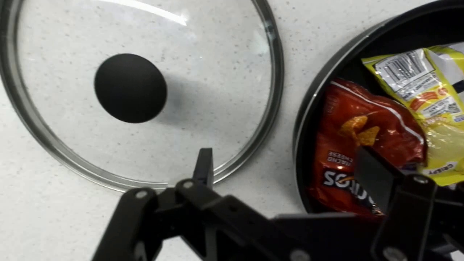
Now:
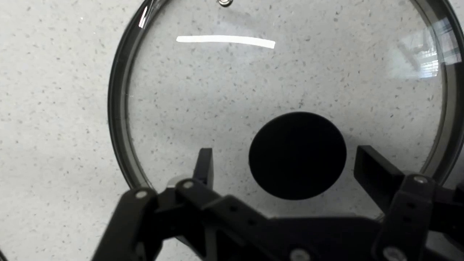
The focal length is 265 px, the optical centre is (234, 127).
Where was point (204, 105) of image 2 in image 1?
[85, 59]
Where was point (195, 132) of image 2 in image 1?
[80, 82]
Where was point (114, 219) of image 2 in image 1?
on the gripper
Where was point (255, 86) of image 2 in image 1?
[125, 42]
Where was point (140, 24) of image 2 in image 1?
out of view
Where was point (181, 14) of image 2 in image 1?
out of view
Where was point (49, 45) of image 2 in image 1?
out of view
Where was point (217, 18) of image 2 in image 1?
out of view
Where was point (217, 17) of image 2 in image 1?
out of view
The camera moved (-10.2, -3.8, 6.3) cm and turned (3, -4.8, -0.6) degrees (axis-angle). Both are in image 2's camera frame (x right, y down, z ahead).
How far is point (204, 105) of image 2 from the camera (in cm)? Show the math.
Match in image 1: (85, 59)
Lens distortion: small
Without the rotation = (85, 59) rotated by (-3, 4.8, 0.6) degrees = (115, 75)
Disparity in x = 115 - 204 = -89 px
Pixels from centre = 115 - 234 = -119 px
Depth = (focal length * move right - pixels from centre * move ahead) / disparity = (265 * (-10.2) - (-119) * 6.3) / (-89) = (-2703 - (-749.7)) / (-89) = -1953.3 / (-89) = 21.9 cm
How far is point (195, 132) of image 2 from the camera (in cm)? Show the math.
Match in image 1: (80, 82)
Lens distortion: small
Without the rotation = (80, 82) rotated by (-3, 4.8, 0.6) degrees = (110, 96)
Disparity in x = 110 - 195 = -85 px
Pixels from centre = 110 - 234 = -124 px
Depth = (focal length * move right - pixels from centre * move ahead) / disparity = (265 * (-10.2) - (-124) * 6.3) / (-85) = (-2703 - (-781.2)) / (-85) = -1921.8 / (-85) = 22.6 cm
